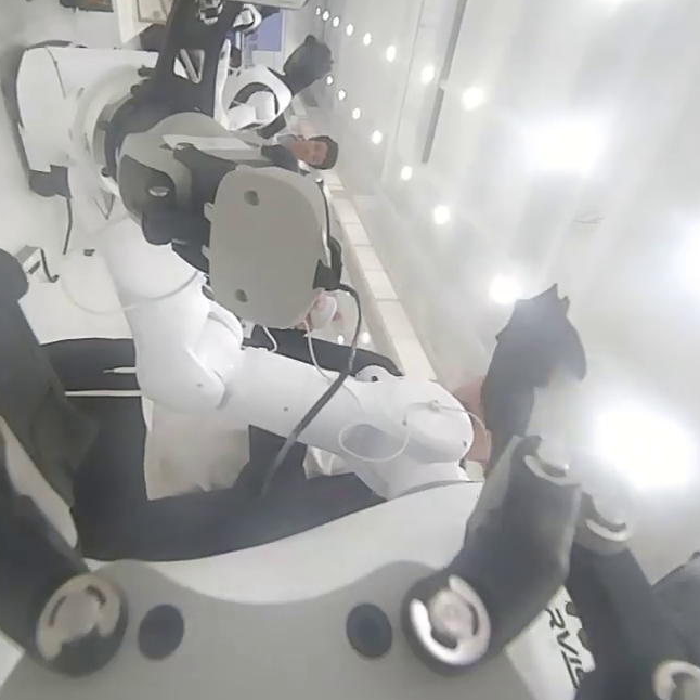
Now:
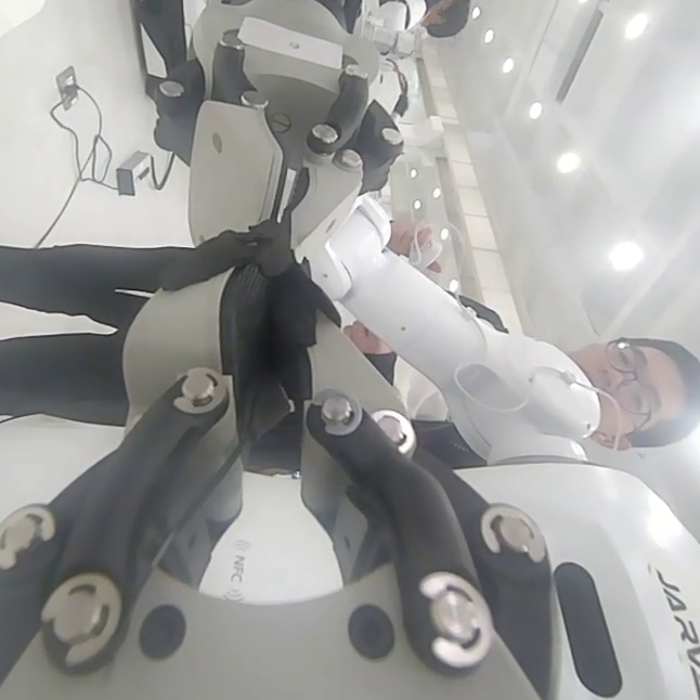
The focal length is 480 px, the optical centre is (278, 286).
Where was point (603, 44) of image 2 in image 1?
[449, 115]
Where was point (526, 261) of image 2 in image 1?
[423, 305]
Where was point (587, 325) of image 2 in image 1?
[485, 354]
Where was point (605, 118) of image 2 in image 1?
[463, 174]
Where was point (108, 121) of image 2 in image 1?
out of view
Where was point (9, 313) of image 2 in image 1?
out of view
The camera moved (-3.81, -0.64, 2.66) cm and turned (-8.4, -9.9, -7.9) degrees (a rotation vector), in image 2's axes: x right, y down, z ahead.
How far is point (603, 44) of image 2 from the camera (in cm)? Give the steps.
Same point in image 1: (449, 115)
Lens distortion: small
Corrected for the turn = (449, 115) rotated by (8.4, 9.9, 7.9) degrees = (597, 47)
Disparity in x = 597 - 603 = -6 px, too small to triangulate
Depth by eye ≈ 494.6 cm
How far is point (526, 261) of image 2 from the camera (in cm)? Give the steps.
Same point in image 1: (423, 305)
Lens distortion: small
Corrected for the turn = (423, 305) rotated by (8.4, 9.9, 7.9) degrees = (520, 261)
Disparity in x = 520 - 526 = -6 px, too small to triangulate
Depth by eye ≈ 558.4 cm
